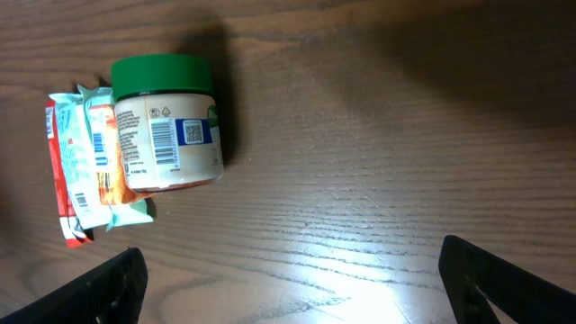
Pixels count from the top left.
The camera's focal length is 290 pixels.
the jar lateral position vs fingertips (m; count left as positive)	0.075
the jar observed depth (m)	0.180
